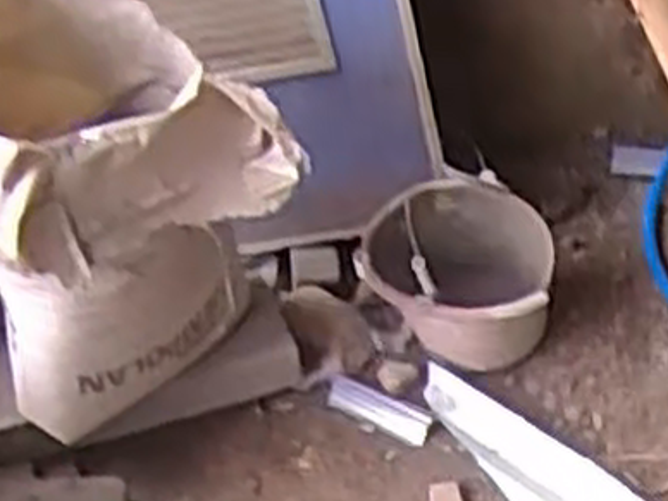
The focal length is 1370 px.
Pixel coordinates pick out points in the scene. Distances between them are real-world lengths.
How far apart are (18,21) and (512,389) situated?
0.799m

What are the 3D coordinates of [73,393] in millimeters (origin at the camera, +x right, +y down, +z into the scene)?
(-330, 183, 1791)

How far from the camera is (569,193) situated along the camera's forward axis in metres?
2.152

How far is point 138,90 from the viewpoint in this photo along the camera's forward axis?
5.760 ft

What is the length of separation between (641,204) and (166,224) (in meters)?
0.744

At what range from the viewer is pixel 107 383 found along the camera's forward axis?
1.776m

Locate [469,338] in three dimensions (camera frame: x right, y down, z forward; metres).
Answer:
(0.183, 0.119, 1.853)

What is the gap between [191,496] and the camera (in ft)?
6.006

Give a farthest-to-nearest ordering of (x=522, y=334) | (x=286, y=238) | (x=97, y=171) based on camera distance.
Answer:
(x=286, y=238)
(x=522, y=334)
(x=97, y=171)

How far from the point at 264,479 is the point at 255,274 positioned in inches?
13.72

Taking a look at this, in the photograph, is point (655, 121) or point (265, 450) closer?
point (265, 450)

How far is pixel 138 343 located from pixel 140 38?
0.380m

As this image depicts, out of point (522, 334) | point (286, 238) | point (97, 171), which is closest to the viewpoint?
point (97, 171)

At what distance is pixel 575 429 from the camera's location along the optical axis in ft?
6.112

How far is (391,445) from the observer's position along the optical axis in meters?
1.883

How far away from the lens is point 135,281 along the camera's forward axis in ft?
5.669

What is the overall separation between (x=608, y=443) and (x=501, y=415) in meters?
0.149

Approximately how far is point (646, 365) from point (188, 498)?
2.128 ft

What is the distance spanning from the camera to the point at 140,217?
1.666m

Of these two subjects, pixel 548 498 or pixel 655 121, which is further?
pixel 655 121

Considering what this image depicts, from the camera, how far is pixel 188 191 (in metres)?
1.665

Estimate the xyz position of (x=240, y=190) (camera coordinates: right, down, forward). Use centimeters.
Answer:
(-11.0, -7.1, 166.1)
